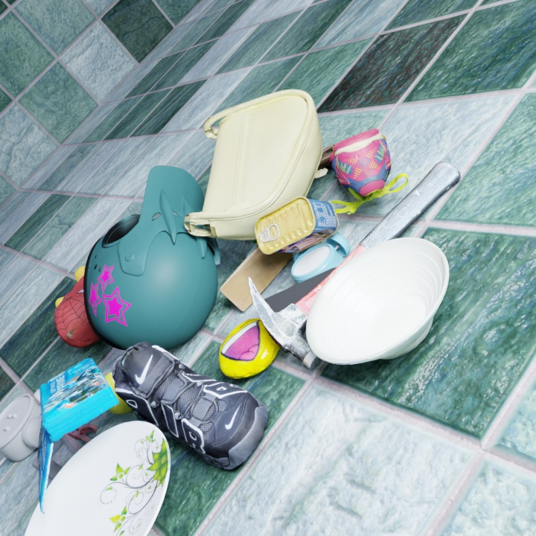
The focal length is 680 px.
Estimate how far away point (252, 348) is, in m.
0.875
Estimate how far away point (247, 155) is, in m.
0.962
